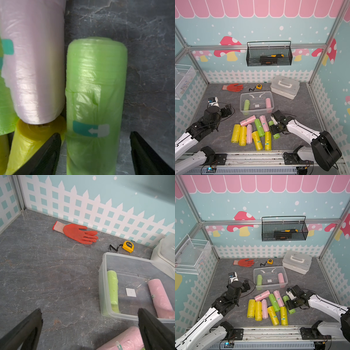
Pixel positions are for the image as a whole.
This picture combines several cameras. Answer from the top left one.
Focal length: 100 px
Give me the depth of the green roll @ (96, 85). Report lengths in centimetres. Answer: 6.8 centimetres
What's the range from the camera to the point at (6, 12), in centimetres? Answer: 7.2 centimetres
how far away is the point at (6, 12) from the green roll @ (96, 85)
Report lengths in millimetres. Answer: 79 millimetres
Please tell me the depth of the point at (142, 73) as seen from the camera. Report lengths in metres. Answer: 0.099 metres
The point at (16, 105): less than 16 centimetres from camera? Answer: yes
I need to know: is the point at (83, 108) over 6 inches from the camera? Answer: no
